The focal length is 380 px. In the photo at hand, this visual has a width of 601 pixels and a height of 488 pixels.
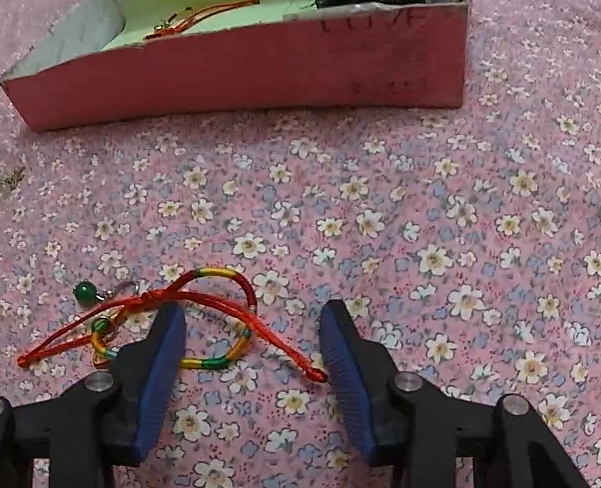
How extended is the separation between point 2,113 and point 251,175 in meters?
0.26

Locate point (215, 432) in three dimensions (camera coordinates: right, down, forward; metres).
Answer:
(-0.025, 0.059, 0.105)

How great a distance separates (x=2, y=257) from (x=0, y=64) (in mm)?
295

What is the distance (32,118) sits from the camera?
0.20 metres

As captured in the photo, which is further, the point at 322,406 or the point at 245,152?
the point at 245,152

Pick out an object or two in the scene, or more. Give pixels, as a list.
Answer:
- red cord (230, 299)

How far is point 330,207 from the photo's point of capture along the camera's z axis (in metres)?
0.15

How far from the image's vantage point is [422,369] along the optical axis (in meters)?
0.11

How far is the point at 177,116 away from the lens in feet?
0.62

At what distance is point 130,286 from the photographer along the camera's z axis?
138mm

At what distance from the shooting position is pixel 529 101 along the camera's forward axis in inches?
5.87

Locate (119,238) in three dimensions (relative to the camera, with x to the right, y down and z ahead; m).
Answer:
(-0.078, -0.001, 0.151)

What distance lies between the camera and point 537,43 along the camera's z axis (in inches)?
6.73

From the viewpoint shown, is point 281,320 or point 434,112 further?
point 434,112

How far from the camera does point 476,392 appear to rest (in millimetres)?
103

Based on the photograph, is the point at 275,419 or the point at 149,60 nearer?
the point at 275,419

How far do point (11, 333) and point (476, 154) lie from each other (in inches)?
8.54

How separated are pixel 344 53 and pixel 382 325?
0.11m
